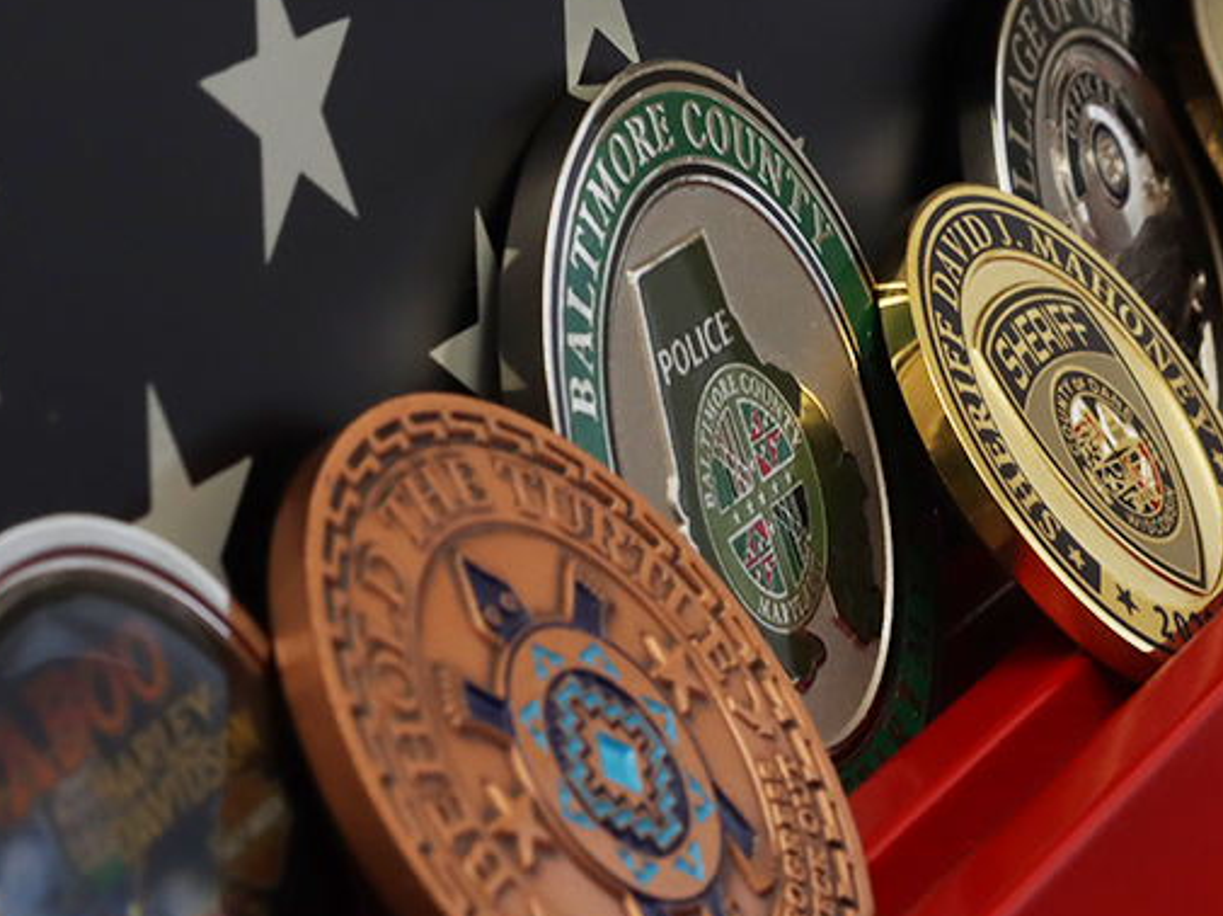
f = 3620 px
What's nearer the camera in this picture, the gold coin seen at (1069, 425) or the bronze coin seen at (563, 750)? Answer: Should be the bronze coin.
